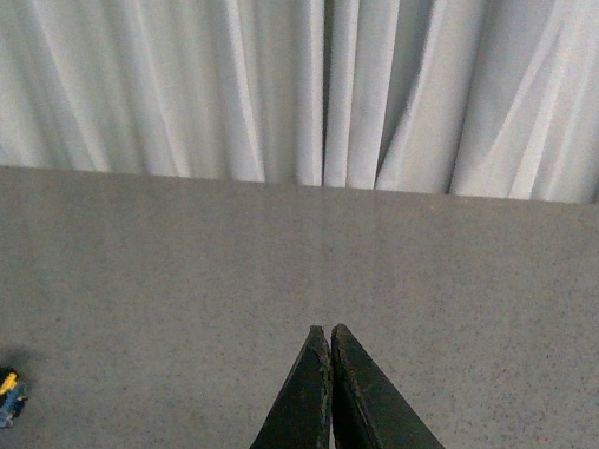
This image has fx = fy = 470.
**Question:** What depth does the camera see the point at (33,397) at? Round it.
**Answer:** 37 centimeters

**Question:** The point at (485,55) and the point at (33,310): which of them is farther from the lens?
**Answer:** the point at (485,55)

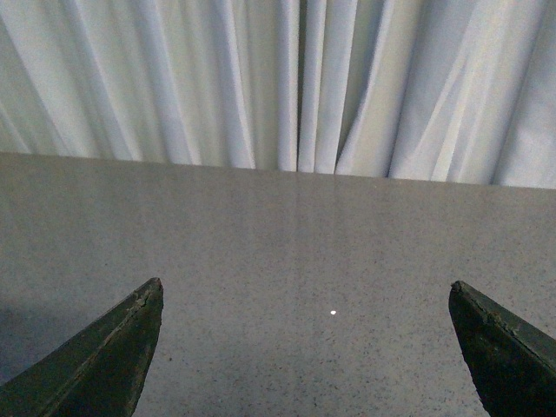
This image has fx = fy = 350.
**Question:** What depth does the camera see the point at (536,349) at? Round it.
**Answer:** 7 centimeters

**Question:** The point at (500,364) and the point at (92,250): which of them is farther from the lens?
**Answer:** the point at (92,250)

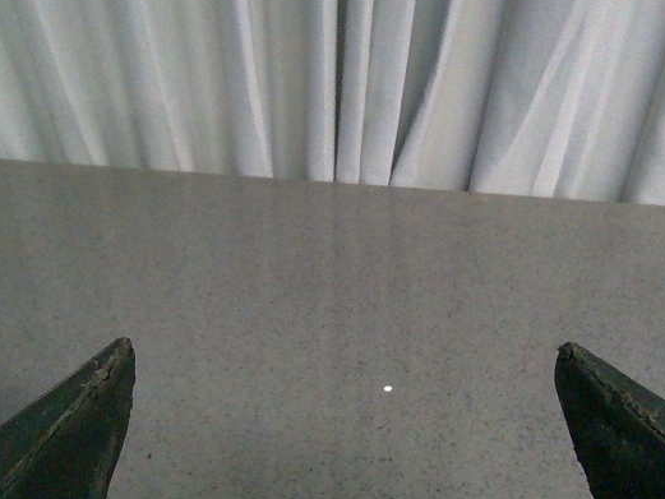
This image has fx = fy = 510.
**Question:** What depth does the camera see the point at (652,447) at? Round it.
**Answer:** 8 centimeters

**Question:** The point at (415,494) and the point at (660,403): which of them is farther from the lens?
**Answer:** the point at (415,494)

